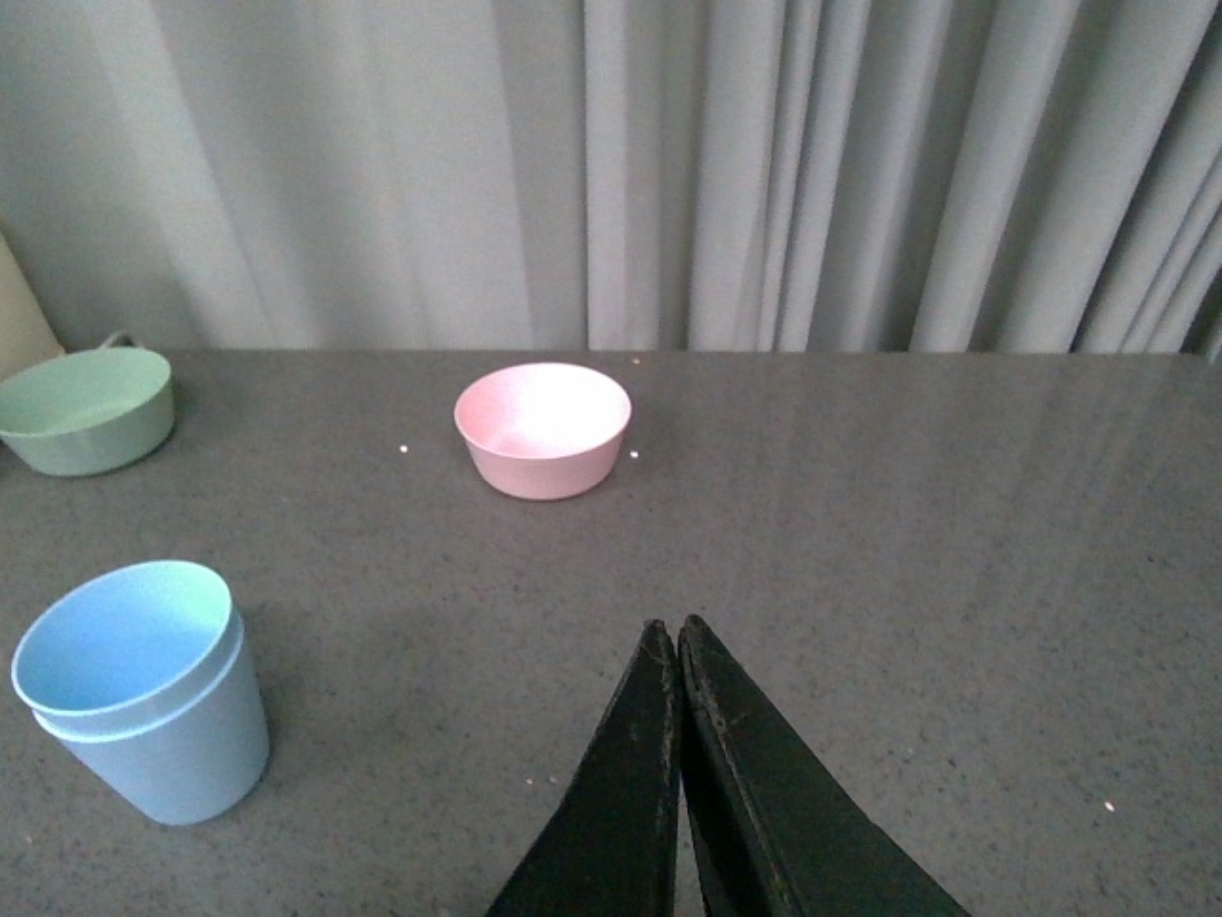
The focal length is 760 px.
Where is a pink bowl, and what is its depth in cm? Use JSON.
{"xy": [541, 425], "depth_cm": 57.4}
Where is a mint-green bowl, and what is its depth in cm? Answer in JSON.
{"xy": [96, 428], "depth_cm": 51.4}
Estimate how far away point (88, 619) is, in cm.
31.2
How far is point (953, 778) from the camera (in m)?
0.347
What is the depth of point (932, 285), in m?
0.675
